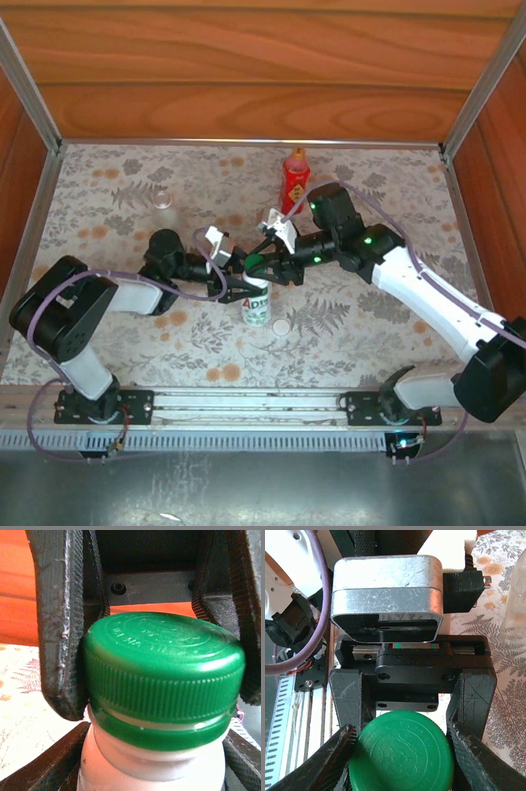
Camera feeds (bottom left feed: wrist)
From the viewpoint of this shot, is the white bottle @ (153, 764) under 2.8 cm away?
No.
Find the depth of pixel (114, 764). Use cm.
It's 7 cm away.
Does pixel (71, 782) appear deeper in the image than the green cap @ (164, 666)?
Yes.
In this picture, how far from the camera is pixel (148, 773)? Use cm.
Roughly 6 cm from the viewpoint.
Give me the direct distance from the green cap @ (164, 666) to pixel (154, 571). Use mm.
Around 71 mm, point to point.
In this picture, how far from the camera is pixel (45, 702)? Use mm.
That's 410 mm.
